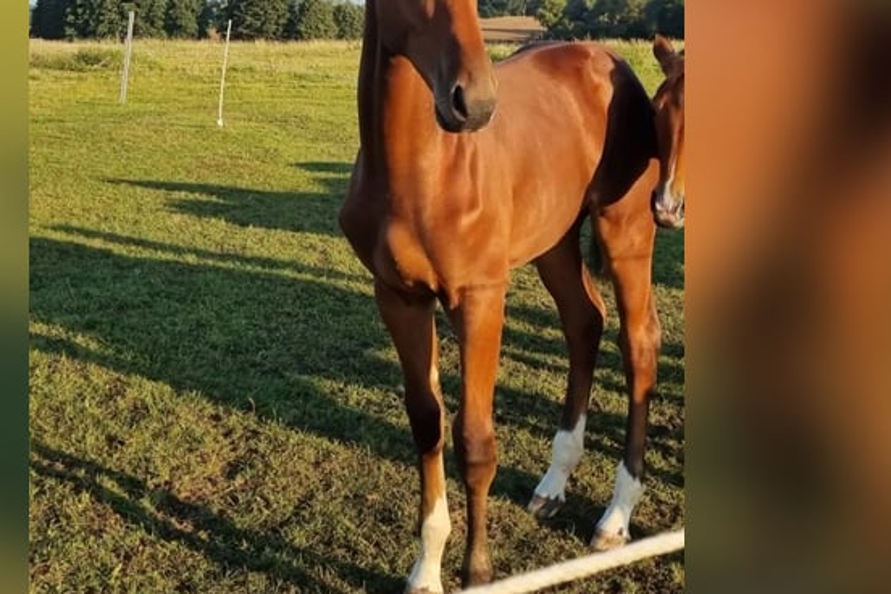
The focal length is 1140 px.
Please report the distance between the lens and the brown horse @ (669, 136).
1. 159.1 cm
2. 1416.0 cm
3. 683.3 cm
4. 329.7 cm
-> 4
